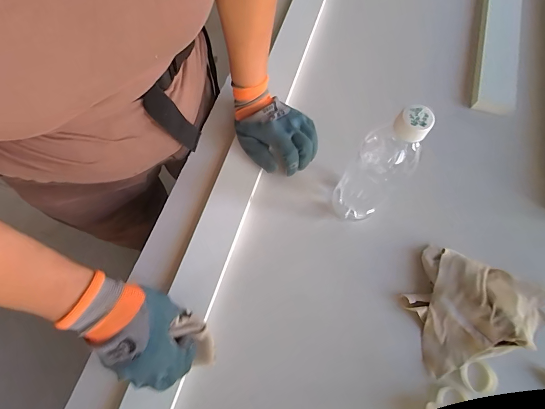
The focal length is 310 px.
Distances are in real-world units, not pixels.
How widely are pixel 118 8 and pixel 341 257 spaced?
1.315ft

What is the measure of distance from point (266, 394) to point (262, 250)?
203 mm

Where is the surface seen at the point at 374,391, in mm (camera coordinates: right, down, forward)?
(128, 236, 401)

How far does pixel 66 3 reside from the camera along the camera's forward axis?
6.47 inches

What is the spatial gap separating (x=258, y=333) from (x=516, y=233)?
438 mm

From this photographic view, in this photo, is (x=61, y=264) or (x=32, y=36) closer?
(x=32, y=36)

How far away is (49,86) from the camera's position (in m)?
0.192

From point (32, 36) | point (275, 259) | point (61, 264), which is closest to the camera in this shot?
point (32, 36)

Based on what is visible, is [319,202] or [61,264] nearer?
[61,264]

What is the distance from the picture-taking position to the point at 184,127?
412 mm

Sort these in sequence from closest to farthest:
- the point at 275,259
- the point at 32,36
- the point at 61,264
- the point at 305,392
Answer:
1. the point at 32,36
2. the point at 61,264
3. the point at 305,392
4. the point at 275,259

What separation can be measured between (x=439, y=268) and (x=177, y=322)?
0.362 meters

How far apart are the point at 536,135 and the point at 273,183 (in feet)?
1.790

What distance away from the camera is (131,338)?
0.312 meters

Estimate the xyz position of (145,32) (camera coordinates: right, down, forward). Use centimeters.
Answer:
(-8.6, -11.5, 20.5)

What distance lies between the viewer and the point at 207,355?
384mm

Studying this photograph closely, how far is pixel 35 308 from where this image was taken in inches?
11.28

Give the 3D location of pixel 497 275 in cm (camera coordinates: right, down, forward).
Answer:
(30.7, 9.8, 44.6)

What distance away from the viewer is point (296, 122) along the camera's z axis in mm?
486

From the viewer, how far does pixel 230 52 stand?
43.2 cm

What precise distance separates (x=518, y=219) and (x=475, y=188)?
0.251 ft

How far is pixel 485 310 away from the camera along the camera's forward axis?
412mm

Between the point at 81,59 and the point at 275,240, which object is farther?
the point at 275,240
